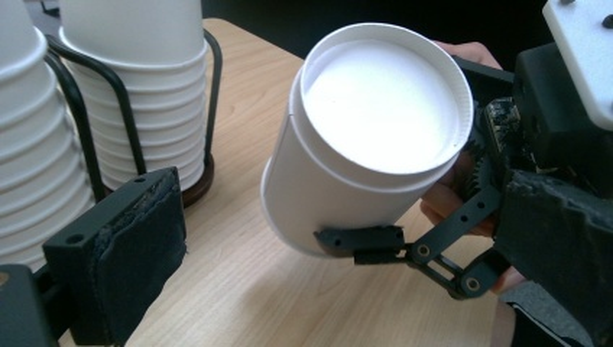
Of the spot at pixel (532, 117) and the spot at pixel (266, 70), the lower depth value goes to the spot at pixel (532, 117).
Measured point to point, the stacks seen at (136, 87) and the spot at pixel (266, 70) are 33.1 centimetres apart.
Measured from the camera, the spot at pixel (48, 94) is 14.7 centimetres away.
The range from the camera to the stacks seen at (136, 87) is 19.1 centimetres.
